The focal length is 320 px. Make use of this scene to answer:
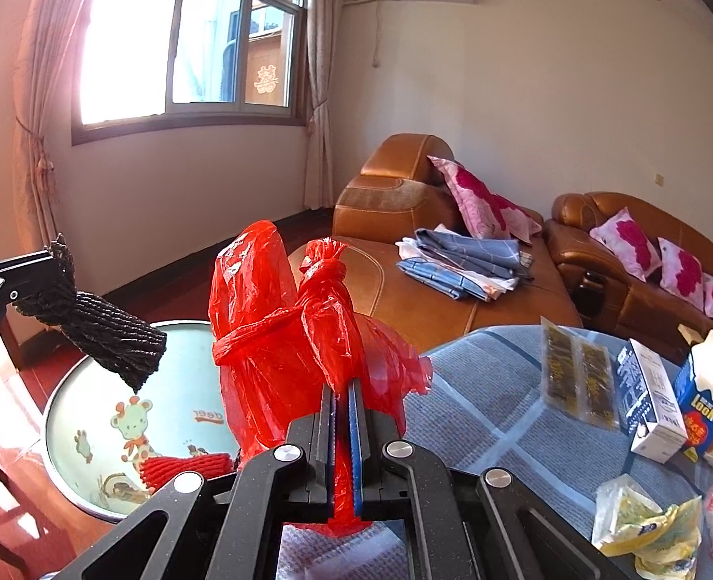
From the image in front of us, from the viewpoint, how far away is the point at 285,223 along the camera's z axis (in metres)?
2.330

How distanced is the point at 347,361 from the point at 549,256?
5.390ft

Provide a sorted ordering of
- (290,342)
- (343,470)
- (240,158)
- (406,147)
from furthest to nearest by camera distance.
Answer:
(240,158), (406,147), (290,342), (343,470)

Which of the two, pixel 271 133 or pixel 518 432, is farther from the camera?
pixel 271 133

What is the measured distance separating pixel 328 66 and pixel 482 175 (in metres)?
1.447

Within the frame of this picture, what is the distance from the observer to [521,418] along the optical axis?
0.638 feet

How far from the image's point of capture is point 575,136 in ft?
5.721

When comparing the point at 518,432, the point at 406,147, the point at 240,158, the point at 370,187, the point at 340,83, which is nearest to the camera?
the point at 518,432

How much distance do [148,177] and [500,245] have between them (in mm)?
1508

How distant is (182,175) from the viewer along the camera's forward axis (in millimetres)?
1390

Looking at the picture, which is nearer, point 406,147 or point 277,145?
point 406,147

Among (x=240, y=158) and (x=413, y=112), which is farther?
(x=413, y=112)

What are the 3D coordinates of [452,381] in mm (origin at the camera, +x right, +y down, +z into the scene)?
(71, 66, 222)

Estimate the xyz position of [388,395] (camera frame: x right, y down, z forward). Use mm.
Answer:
(13, 40, 116)

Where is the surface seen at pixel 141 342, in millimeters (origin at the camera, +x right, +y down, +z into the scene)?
(-124, 29, 152)

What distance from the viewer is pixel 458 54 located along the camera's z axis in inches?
72.66

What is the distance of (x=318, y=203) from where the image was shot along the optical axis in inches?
99.67

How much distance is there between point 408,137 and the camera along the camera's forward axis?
145.8cm

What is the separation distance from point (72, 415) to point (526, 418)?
362 millimetres

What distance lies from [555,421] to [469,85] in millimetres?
2486

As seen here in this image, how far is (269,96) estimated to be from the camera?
6.595 feet

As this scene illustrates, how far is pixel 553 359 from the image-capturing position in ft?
0.817

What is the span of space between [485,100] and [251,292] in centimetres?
251.0
